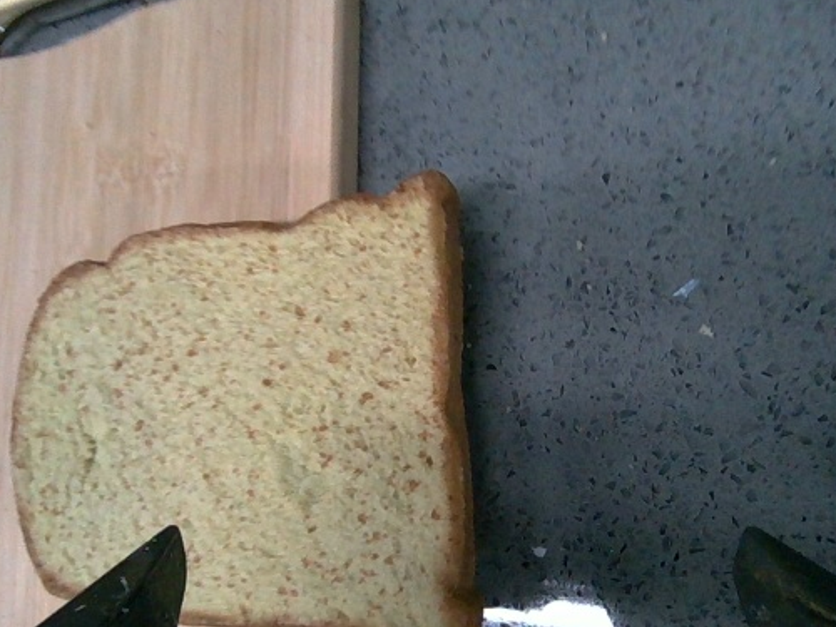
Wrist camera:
How far is the cutting board at (204, 107) laterally from where the fingertips are?
[a] 6.8cm right [b] 6.8cm left
b
gripper to the bread slice: go left or go right?
[a] right [b] left
b
How far forward must the end effector still travel before its fingertips draw even with the bread slice?
[a] 3.7cm [b] 8.0cm
b
